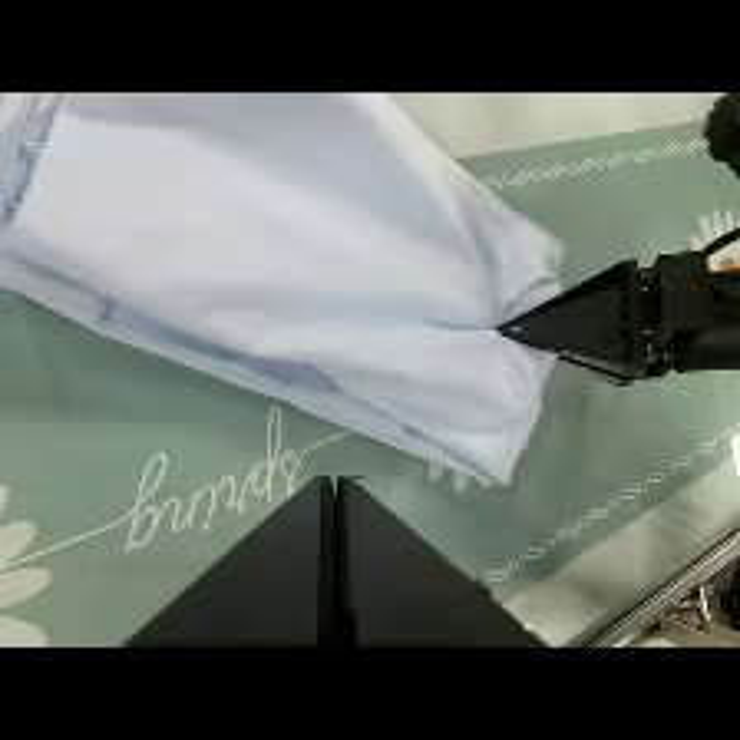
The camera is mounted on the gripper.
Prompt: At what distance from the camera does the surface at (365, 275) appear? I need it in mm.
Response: Maybe 409 millimeters.

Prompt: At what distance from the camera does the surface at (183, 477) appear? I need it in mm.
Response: Maybe 363 millimeters.

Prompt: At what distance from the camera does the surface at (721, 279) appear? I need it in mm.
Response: Maybe 391 millimeters.

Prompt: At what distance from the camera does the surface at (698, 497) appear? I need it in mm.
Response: Maybe 602 millimeters.

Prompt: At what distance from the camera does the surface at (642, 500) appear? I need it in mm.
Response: Maybe 561 millimeters.

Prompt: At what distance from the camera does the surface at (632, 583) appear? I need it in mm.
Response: Maybe 545 millimeters.

